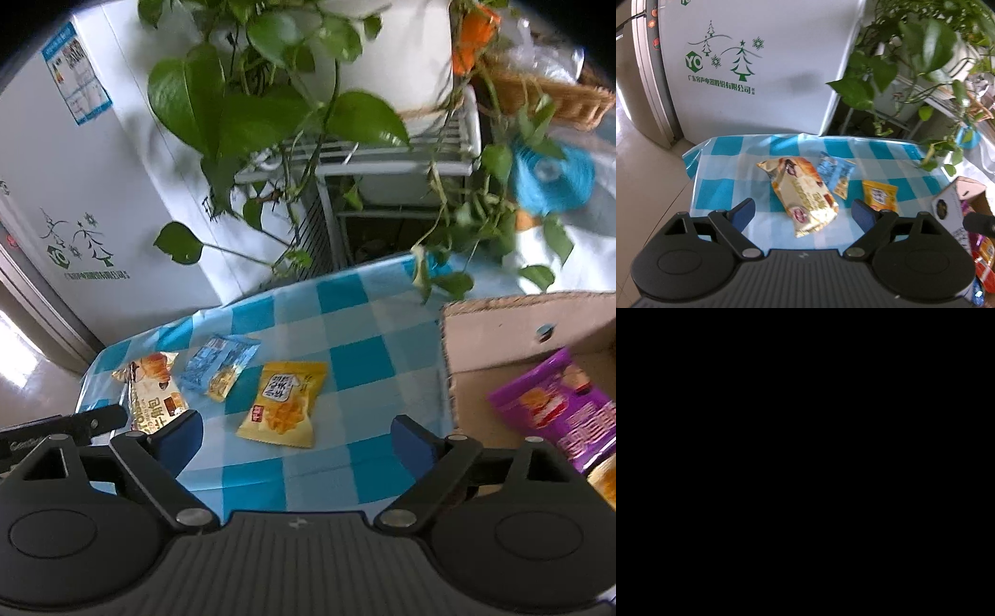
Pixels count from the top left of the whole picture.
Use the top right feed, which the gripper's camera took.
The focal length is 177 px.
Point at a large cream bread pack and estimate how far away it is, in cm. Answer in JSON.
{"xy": [805, 194], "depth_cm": 21.0}
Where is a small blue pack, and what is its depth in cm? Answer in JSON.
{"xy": [836, 175], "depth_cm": 28.0}
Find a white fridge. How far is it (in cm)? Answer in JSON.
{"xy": [758, 71], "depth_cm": 29.6}
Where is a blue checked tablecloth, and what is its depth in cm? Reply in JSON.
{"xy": [730, 187], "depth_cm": 24.8}
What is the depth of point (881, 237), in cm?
6.8
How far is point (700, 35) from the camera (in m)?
0.260
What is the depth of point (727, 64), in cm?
30.0
